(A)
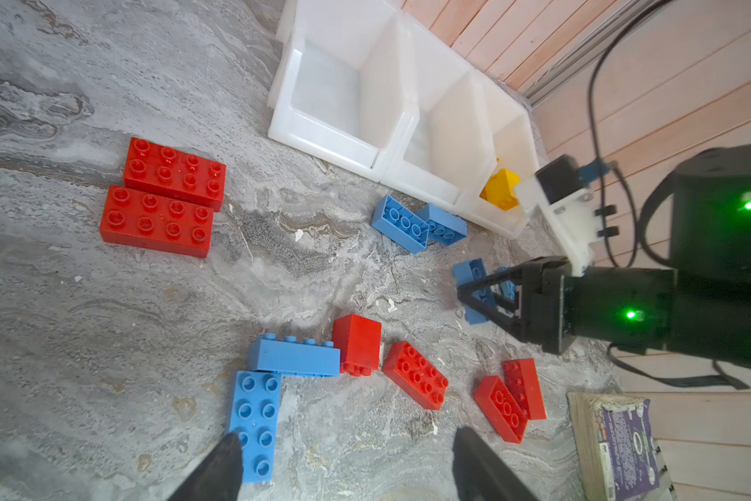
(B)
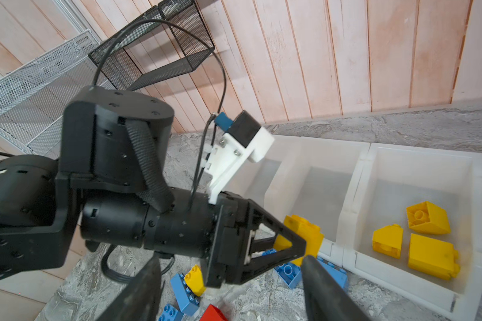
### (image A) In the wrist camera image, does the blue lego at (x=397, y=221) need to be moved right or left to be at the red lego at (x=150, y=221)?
Left

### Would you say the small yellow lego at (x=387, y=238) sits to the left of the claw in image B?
No

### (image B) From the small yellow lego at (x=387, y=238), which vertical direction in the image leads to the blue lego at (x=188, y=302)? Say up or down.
Down

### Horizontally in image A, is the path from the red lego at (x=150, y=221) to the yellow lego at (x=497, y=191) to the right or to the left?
Right

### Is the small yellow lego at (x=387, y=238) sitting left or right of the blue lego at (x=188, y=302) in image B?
Right

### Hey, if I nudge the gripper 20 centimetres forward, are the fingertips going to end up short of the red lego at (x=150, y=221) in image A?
No

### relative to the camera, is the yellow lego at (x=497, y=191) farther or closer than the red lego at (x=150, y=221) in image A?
Farther

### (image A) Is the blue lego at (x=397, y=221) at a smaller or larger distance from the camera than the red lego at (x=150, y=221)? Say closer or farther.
Farther

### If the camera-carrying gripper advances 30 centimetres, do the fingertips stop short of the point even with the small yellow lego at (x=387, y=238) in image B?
No

